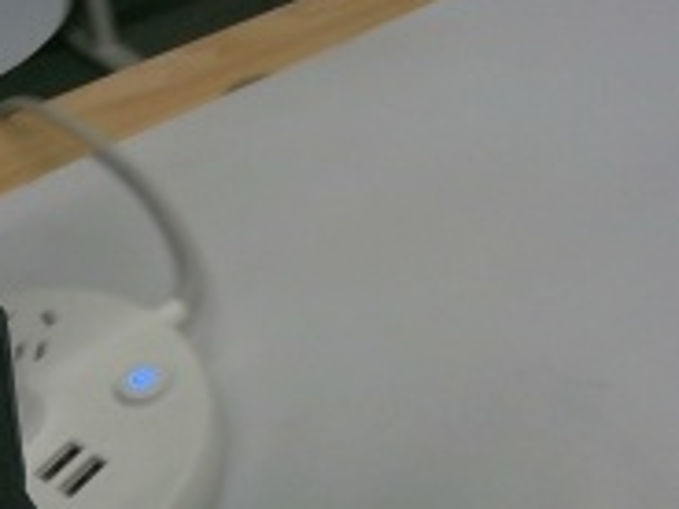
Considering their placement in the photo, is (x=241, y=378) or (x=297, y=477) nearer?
(x=297, y=477)

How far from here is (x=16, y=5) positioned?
0.137 m

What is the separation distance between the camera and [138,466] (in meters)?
0.209

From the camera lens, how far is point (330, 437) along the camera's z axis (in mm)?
252

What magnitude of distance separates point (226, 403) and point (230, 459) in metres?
0.022

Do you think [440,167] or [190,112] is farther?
[190,112]

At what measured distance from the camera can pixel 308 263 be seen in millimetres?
316

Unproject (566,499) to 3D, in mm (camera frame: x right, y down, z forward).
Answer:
(67, 73, 233)

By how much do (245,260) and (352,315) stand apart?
52 millimetres

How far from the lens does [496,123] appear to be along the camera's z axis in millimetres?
395

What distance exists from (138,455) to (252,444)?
0.047 metres

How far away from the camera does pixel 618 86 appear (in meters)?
0.422

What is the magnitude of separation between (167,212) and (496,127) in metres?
0.163

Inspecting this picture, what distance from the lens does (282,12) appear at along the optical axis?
0.522 metres

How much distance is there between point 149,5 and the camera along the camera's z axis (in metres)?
2.122

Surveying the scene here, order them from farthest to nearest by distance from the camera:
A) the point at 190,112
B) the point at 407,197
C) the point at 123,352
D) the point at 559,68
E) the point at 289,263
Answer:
the point at 559,68
the point at 190,112
the point at 407,197
the point at 289,263
the point at 123,352

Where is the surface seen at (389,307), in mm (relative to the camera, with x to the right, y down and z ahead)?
(18, 20, 297)

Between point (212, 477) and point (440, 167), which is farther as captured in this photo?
point (440, 167)

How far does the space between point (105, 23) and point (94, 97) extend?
5.460 ft

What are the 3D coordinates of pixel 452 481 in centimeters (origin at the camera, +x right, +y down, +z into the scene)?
(3.4, 6.9, 23.9)

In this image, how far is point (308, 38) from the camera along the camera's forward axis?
0.487 meters

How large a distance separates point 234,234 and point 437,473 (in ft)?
0.456

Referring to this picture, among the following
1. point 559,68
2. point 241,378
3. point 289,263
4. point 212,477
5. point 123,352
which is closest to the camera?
point 212,477
